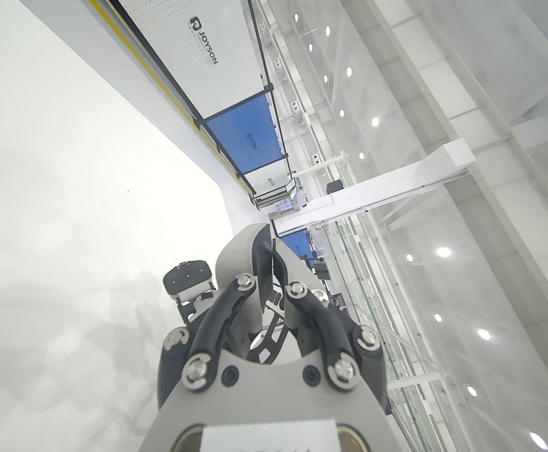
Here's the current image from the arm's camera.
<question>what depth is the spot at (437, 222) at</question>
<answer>Approximately 3.488 m.</answer>
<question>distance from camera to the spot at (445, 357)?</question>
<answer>Approximately 3.856 m.</answer>
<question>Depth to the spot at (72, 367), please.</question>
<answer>Approximately 0.176 m.</answer>
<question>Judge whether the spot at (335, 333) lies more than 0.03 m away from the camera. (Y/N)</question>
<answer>Y.</answer>
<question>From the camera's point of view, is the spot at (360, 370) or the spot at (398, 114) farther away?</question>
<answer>The spot at (398, 114).</answer>
